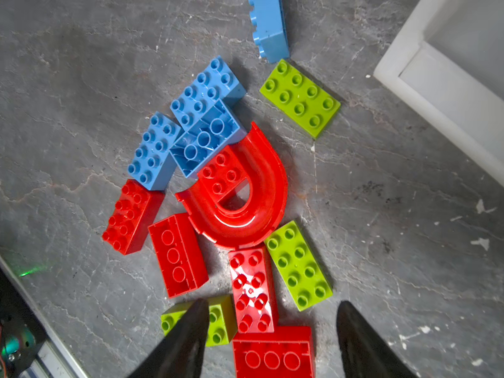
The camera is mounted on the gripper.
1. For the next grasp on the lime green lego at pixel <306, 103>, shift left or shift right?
Right.
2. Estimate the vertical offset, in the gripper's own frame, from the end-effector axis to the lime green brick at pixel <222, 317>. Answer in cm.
Down: 8.9 centimeters.
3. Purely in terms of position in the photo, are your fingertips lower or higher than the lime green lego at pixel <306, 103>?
Lower.
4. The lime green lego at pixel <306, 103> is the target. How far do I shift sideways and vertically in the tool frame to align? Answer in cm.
Right: 2.9 centimeters; up: 6.8 centimeters.
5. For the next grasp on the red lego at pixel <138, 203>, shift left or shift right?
Left.
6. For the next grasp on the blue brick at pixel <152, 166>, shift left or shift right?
Left.
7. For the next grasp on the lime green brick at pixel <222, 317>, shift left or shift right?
Left.
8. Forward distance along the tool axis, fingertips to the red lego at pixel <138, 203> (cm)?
11.2 centimeters.
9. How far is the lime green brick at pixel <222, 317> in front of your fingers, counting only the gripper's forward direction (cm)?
5.7 centimeters.
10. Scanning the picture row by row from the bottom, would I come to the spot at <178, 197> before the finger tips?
No.
